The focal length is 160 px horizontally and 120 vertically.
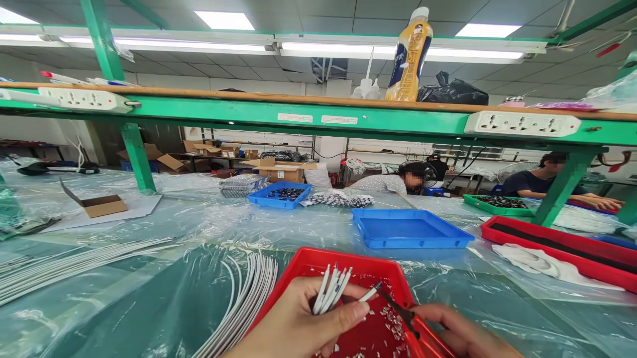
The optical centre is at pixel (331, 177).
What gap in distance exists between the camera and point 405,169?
1257mm

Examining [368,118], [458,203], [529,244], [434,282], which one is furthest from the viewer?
[458,203]

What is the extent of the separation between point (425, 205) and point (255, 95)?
1.066 m

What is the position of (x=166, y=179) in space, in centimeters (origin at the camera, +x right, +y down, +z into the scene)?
(-104.3, 1.5, 98.3)

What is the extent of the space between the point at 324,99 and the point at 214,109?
242mm

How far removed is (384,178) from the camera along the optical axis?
3.973ft

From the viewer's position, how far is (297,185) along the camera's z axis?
3.478ft

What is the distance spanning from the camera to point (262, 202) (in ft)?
2.497

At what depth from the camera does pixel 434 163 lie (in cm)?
257.0

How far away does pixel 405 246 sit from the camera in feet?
1.652

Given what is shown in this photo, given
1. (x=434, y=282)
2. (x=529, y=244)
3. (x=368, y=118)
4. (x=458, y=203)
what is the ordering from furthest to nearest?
(x=458, y=203), (x=529, y=244), (x=434, y=282), (x=368, y=118)

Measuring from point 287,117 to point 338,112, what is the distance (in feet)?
0.357

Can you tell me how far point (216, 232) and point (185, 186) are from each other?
699mm

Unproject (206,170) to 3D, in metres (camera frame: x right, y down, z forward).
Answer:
(-2.827, -0.238, 3.525)

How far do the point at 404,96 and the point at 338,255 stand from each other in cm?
50.1

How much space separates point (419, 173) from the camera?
3.897 ft

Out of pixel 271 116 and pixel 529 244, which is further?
pixel 529 244

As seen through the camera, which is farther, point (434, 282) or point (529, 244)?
point (529, 244)

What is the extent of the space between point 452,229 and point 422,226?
3.93 inches

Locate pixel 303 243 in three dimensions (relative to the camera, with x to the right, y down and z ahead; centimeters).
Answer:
(-8.4, 27.3, 48.9)

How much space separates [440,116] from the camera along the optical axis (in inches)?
12.38

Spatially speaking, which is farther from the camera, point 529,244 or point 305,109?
point 529,244

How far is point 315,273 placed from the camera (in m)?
0.380
